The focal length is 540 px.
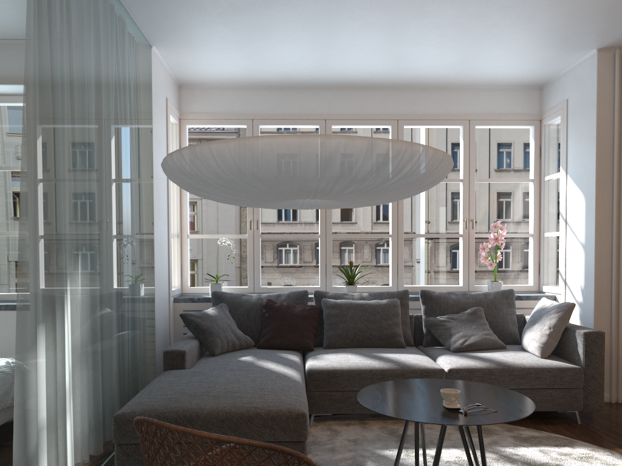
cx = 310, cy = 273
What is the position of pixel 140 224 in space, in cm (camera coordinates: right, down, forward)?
(-120, -34, 379)

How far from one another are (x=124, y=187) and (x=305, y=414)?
1.88 metres

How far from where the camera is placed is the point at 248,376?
3.28m

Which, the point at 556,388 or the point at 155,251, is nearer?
the point at 556,388

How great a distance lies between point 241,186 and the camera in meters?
2.37

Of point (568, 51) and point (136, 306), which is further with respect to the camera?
point (568, 51)

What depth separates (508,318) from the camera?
450 centimetres

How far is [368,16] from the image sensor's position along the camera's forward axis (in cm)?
362

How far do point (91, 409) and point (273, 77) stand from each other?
3.28 metres

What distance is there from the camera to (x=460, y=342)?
13.5 ft

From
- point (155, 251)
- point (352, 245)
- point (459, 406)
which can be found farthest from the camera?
point (352, 245)

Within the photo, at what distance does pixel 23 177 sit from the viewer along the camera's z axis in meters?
2.17

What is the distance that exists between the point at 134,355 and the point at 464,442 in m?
2.24

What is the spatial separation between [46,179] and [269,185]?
0.99 metres

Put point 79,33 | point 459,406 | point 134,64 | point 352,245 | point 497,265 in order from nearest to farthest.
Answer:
point 459,406
point 79,33
point 134,64
point 497,265
point 352,245

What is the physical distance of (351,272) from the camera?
16.4 ft

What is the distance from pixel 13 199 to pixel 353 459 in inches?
85.8

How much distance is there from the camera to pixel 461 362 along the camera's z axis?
3.78 meters

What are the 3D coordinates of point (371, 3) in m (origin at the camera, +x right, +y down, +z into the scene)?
(0.39, -1.72, 3.43)

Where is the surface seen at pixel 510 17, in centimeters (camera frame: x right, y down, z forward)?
(135, -174, 364)

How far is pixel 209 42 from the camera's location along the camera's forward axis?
4.05 meters

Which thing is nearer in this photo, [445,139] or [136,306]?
[136,306]

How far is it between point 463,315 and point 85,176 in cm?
303
